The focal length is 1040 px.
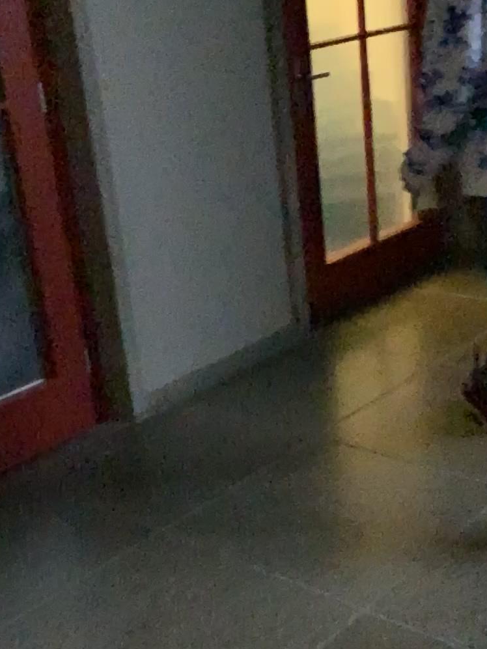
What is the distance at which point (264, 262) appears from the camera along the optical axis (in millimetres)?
4058

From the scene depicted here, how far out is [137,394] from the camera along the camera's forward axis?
360 cm

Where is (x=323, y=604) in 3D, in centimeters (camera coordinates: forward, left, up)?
(242, -19, -65)

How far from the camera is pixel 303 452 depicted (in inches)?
126

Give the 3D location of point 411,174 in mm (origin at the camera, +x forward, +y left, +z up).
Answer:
(2665, -426, 380)

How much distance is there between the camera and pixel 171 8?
351 cm

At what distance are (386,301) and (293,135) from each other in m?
0.89

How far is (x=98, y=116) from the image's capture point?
3.32 metres

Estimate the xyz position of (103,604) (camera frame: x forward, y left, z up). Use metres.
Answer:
(2.51, 0.34, -0.68)

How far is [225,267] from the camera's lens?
389 centimetres

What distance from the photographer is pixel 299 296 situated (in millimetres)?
4209

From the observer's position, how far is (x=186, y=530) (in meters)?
2.82

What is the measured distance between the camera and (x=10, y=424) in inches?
129
